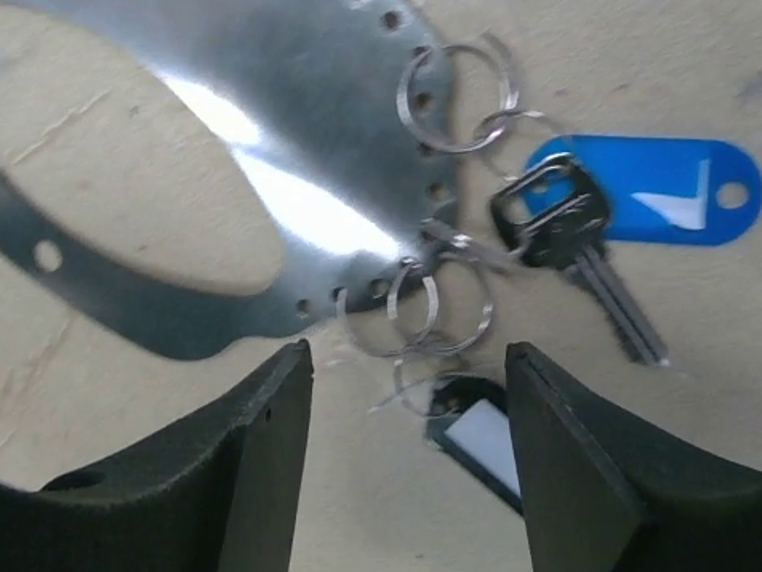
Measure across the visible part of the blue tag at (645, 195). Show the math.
Actual size ≈ 2.2 cm
Edge pixels: (643, 240), (649, 138)
Size in the image = √((649 − 643)² + (240 − 138)²) = 102 px
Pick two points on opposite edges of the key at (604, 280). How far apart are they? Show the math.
Actual size ≈ 5.1 cm
Edge pixels: (522, 177), (666, 357)
Size in the image = √((666 − 522)² + (357 − 177)²) = 231 px
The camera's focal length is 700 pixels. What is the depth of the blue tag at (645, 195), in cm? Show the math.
Depth = focal length × actual size / size in the image = 700 × 2.2 / 102 = 15.1 cm
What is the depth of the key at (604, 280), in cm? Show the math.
Depth = focal length × actual size / size in the image = 700 × 5.1 / 231 = 15.5 cm
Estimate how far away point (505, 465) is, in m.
0.166
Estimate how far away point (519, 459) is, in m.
0.126
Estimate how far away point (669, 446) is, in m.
0.085
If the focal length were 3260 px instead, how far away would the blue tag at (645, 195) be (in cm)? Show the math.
Depth = focal length × actual size / size in the image = 3260 × 2.2 / 102 = 70.3 cm
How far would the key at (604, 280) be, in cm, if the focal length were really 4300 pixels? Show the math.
Depth = focal length × actual size / size in the image = 4300 × 5.1 / 231 = 94.9 cm
